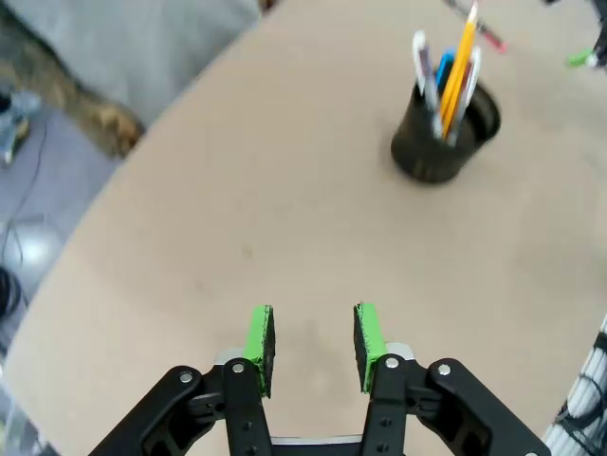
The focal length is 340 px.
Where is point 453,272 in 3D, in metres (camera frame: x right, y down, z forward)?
(0.150, 0.039, 0.319)

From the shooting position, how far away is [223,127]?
36.3cm

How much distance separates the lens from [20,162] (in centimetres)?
123.1

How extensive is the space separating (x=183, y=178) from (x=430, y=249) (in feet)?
0.876

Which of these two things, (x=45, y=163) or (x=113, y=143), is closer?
(x=113, y=143)

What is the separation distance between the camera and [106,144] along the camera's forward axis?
0.443 meters

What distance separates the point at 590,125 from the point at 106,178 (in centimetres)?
139.9

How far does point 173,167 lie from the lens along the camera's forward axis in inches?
14.01

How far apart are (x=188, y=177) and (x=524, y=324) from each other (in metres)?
0.395

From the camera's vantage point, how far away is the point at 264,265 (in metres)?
0.330

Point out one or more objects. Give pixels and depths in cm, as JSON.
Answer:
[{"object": "yellow-orange stick", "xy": [460, 67], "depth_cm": 24.6}]

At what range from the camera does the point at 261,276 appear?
32.7cm

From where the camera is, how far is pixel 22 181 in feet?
3.892

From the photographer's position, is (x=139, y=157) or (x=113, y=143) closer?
(x=139, y=157)

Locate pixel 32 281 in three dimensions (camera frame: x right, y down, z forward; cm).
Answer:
(-108.7, 19.7, 106.9)

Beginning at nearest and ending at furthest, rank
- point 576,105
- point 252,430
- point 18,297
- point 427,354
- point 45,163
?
point 252,430, point 427,354, point 576,105, point 18,297, point 45,163

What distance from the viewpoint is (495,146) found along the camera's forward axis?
0.344m

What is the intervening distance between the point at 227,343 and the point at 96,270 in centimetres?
17.2
